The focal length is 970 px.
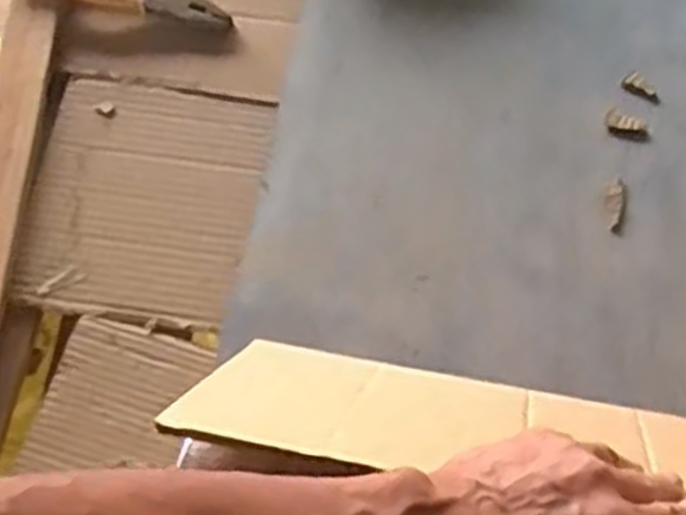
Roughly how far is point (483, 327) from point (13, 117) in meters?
0.42

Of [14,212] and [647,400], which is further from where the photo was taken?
[14,212]

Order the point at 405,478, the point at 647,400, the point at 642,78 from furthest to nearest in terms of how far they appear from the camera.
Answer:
the point at 642,78 → the point at 647,400 → the point at 405,478

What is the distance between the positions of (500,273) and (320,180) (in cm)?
16.3

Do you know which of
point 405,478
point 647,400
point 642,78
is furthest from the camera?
point 642,78

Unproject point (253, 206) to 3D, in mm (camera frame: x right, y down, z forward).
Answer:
(-69, -40, 774)

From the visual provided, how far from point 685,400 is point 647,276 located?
3.89 inches

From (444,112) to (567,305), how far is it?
190 millimetres

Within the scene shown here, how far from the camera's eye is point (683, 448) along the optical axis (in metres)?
0.62

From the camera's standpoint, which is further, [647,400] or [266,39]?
[266,39]

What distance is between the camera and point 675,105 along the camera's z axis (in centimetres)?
76.6

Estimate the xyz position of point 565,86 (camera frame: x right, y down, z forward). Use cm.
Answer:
(18.4, -14.1, 78.1)

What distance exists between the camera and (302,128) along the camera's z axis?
793 mm

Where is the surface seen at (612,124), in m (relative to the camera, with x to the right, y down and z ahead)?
(0.220, -0.108, 0.768)

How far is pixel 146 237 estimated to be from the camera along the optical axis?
0.79m

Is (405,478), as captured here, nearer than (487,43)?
Yes

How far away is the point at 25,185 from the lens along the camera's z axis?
805 millimetres

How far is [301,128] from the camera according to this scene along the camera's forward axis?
0.79 meters

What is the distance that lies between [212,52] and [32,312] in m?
0.26

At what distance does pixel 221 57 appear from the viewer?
83.4 cm

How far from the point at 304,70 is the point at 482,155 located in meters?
0.17

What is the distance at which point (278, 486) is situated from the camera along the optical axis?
0.43 metres

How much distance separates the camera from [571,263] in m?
0.74
